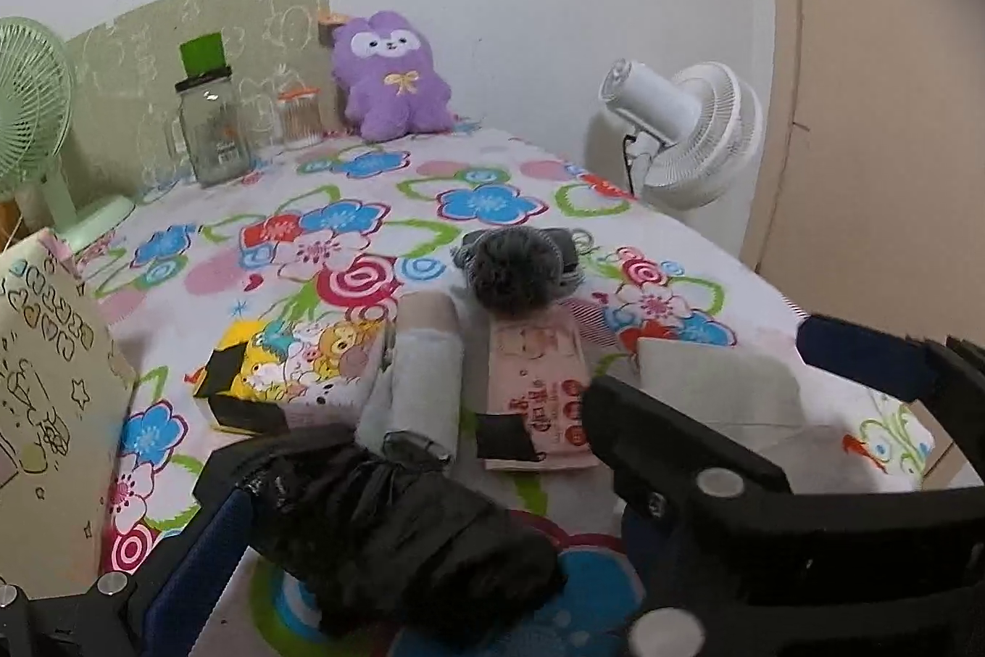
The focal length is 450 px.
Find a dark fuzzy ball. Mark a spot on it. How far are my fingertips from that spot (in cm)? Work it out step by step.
Where the fingertips would meet: pixel (433, 478), depth ≈ 13.1 cm
Dark fuzzy ball: pixel (514, 273), depth ≈ 18.4 cm
Ahead = object depth − fingertip depth = 18.4 − 13.1 = 5.3 cm
Right of the fingertips ≈ 3.4 cm
Down from the fingertips ≈ -7.2 cm
Distance = √(ahead² + right² + down²) = √(5.3² + 3.4² + (-7.2)²) = 9.6 cm
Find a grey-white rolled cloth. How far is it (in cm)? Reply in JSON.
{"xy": [427, 374], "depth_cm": 16.5}
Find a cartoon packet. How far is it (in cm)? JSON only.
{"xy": [293, 374], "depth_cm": 16.3}
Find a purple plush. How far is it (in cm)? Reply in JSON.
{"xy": [391, 77], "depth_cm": 46.6}
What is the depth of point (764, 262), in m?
0.986
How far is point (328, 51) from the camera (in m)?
0.521
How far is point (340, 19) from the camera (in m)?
0.479
